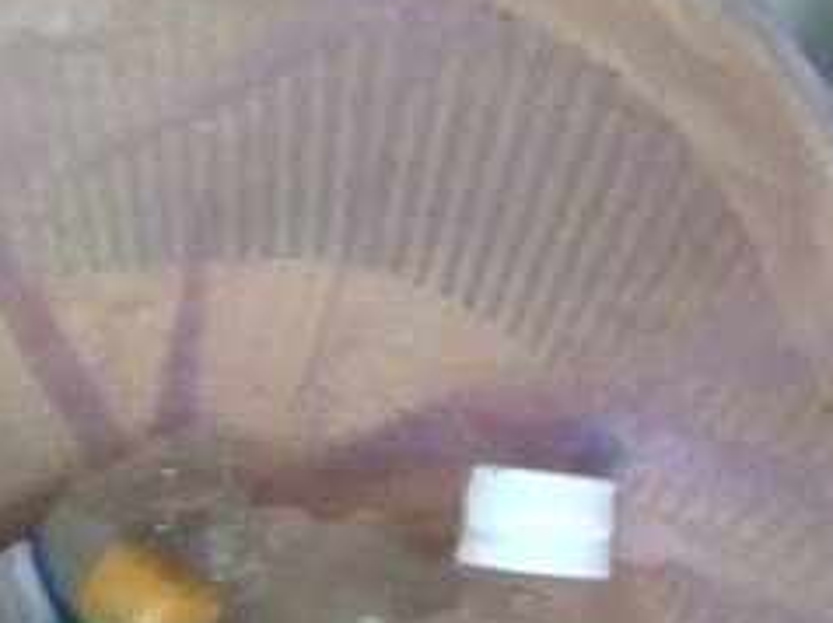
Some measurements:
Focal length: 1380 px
Sorting the white cap at (544, 523) and the yellow cap at (145, 607) by pixel x in ascending order, which comes first, the yellow cap at (145, 607) or the white cap at (544, 523)?
[A] the yellow cap [B] the white cap
Answer:
A
From which side of the photo should a sideways-moving cover start so that the yellow cap at (145, 607) stays visible longer than the white cap at (544, 523), right or left?
[A] left [B] right
Answer:
B
